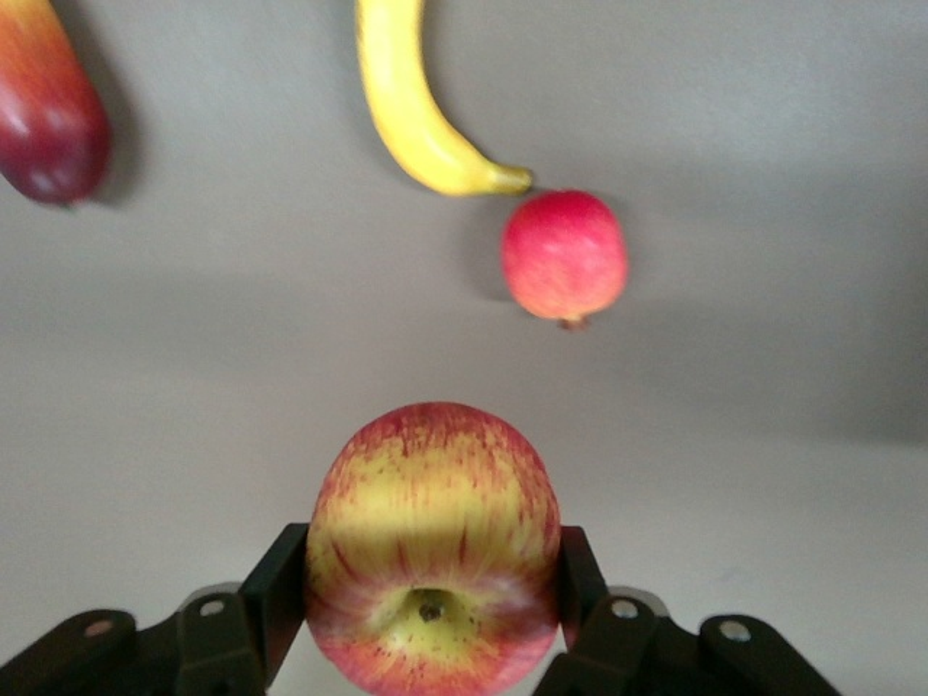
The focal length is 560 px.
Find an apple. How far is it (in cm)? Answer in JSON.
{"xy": [432, 540], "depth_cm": 12.5}
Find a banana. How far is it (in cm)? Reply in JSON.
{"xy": [432, 152], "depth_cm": 32.4}
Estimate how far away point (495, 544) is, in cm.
12.7
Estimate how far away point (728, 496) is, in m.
0.46
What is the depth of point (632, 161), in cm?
35.8
